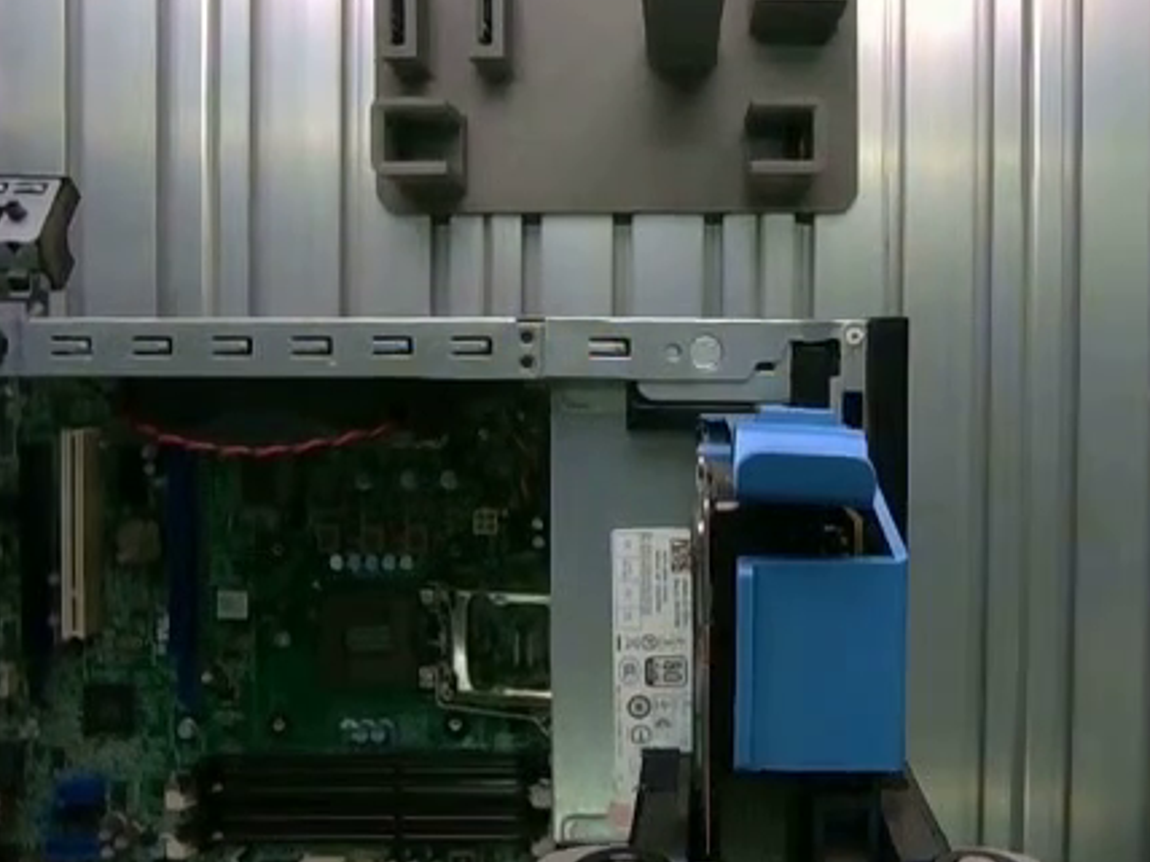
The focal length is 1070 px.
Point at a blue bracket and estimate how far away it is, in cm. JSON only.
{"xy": [820, 624], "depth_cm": 12.6}
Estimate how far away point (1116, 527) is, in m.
0.475
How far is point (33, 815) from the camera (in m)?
0.443
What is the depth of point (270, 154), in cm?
46.3
